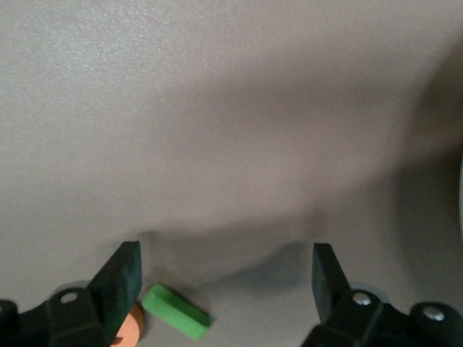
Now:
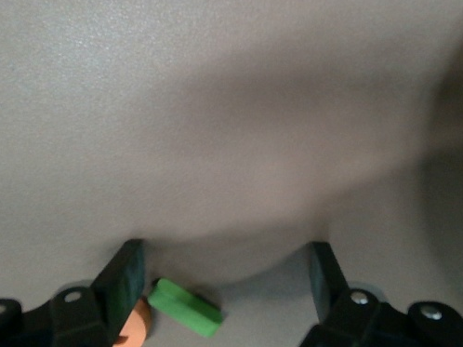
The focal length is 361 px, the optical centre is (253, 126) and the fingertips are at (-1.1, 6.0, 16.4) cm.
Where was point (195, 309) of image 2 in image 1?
[186, 313]
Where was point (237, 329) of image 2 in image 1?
[224, 332]
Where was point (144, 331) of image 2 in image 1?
[137, 333]
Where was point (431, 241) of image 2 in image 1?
[403, 244]
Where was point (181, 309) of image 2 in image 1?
[172, 313]
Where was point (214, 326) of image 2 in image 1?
[202, 330]
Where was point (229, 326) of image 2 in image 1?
[216, 329]
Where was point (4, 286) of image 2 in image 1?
[1, 287]
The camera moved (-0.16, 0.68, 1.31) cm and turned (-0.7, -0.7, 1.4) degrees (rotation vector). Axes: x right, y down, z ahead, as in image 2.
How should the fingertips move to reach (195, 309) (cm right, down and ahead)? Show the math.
Match in image 1: (186, 313)
Lens distortion: small
With the camera's turn undone = (186, 313) rotated by (0.7, 0.7, -1.4) degrees = (195, 309)
Shift in x = 195 - 195 = 0 px, too small to triangulate
Depth by eye: about 14.8 cm
Right of the camera = (x - centre x) * depth / focal length = (195 - 253) * 14.8 / 361 = -2.4 cm
Down from the camera = (y - centre y) * depth / focal length = (309 - 126) * 14.8 / 361 = 7.5 cm
From the fingertips = (right, down, depth) - fingertips = (-2.4, 7.5, 14.8) - (-1.1, 6.0, 16.4) = (-1.3, 1.5, -1.6) cm
Between the fingers? maybe
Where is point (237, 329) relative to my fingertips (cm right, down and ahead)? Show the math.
Match in image 1: (224, 332)
Lens distortion: small
With the camera's turn undone = (224, 332) rotated by (0.7, 0.7, -1.4) degrees = (234, 327)
Shift in x = 234 - 237 = -3 px, too small to triangulate
Depth by eye: about 15.7 cm
Right of the camera = (x - centre x) * depth / focal length = (237 - 253) * 15.7 / 361 = -0.7 cm
Down from the camera = (y - centre y) * depth / focal length = (329 - 126) * 15.7 / 361 = 8.8 cm
From the fingertips = (right, down, depth) - fingertips = (-0.7, 8.8, 15.7) - (-1.1, 6.0, 16.4) = (0.4, 2.8, -0.7) cm
Between the fingers? no
